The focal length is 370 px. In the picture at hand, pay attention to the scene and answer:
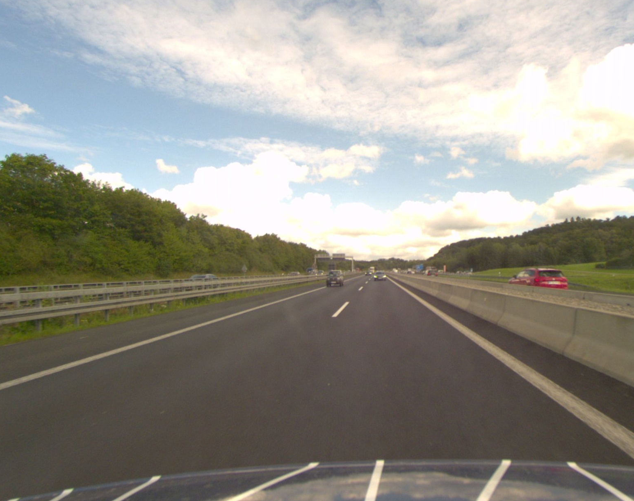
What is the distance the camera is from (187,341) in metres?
9.95

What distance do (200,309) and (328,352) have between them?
12.3m

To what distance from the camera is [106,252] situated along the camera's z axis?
49609 millimetres

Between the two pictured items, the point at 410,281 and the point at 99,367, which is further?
the point at 410,281

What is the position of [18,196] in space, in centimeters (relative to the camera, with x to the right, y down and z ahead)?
(-3121, -552, 4705)

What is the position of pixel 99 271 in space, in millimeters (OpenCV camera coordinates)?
(-24284, 2657, 48308)

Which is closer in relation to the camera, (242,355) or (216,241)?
(242,355)

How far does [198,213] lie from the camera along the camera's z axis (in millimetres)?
80504

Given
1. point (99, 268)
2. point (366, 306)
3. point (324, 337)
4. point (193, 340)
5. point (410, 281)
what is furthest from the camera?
point (99, 268)

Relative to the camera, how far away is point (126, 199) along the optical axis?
55.8 m

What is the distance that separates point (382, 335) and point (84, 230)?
49725 millimetres

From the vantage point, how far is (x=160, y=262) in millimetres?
57359

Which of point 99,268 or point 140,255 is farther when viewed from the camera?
point 140,255

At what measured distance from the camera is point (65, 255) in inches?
1726

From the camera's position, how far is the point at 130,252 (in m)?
53.1

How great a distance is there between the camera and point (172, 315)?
16597 mm

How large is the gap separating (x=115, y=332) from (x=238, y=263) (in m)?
72.1

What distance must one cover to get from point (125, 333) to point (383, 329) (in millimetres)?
7732

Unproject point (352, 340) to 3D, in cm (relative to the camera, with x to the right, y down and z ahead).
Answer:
(93, 217, 880)

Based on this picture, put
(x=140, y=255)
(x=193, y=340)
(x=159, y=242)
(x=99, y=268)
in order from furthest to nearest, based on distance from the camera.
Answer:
1. (x=159, y=242)
2. (x=140, y=255)
3. (x=99, y=268)
4. (x=193, y=340)

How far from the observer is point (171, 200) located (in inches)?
2842

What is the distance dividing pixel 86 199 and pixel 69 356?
155 ft

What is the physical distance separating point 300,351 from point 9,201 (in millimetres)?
51022
